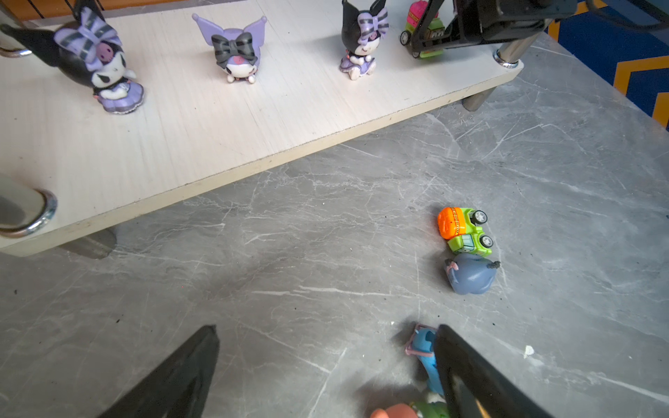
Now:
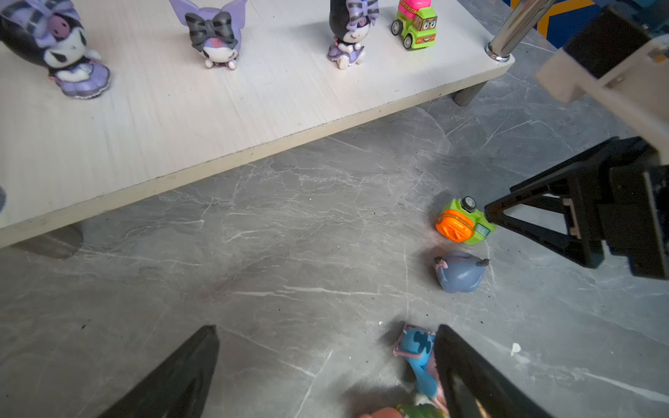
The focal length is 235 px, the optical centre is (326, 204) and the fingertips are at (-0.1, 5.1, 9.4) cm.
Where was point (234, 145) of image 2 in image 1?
[254, 154]
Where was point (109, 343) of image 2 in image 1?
[140, 336]
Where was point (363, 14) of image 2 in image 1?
[374, 29]
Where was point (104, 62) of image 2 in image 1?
[138, 80]
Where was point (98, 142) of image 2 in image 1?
[134, 153]
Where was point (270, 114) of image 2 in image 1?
[287, 124]
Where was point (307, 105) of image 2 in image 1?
[321, 114]
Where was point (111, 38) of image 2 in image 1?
[143, 58]
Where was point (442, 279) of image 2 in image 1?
[453, 280]
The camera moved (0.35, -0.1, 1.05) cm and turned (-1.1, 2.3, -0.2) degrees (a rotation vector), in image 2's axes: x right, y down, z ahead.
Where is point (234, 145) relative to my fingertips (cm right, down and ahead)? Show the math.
Match in image 1: (254, 154)
Lens distortion: small
Corrected for the turn = (254, 154) rotated by (1.1, -2.3, 0.2) degrees = (243, 148)
Shift in x = 243 - 234 = 9 px, too small to triangulate
Depth by eye: about 17.0 cm
Right of the camera: about -6.6 cm
Down from the camera: about -4.0 cm
From the fingertips = (right, down, depth) - fingertips = (-6.6, -4.0, 17.0) - (-0.1, 5.1, 9.4) = (-6.5, -9.1, 7.6) cm
Between the fingers? no
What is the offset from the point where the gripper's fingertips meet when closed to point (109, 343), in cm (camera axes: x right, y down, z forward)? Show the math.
Match in image 1: (140, 336)
Lens distortion: small
Corrected for the turn = (140, 336) rotated by (1.1, -2.3, 0.2) degrees = (126, 334)
Shift in x = 126 - 109 = 17 px
Pixels from centre = 126 - 326 = -200 px
Depth = (focal length * move right - pixels from centre * move ahead) / shift = (235 * 0.35 - (-200) * 1.05) / 17 = (82.25 - (-210)) / 17 = 292.25 / 17 = 17.2 cm
Right of the camera: about -15.9 cm
Down from the camera: about 9.5 cm
From the fingertips = (right, down, depth) - fingertips = (-15.9, 9.5, 17.2) - (-0.1, 5.1, 9.4) = (-15.8, 4.4, 7.8) cm
Between the fingers? no
